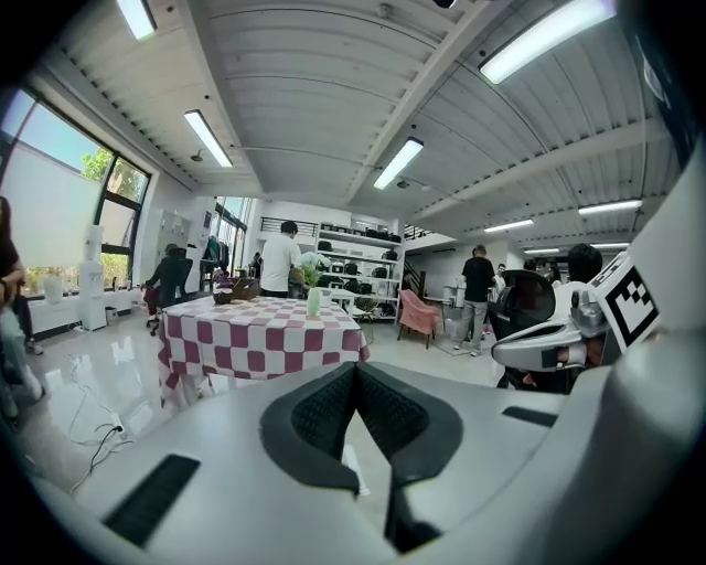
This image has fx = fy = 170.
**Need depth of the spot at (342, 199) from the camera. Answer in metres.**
~3.668 metres

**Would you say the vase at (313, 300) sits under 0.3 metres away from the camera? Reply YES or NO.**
NO

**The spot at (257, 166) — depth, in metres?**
~2.389 metres

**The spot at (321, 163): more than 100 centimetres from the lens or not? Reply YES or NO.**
YES

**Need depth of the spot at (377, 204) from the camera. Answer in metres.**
~3.874 metres

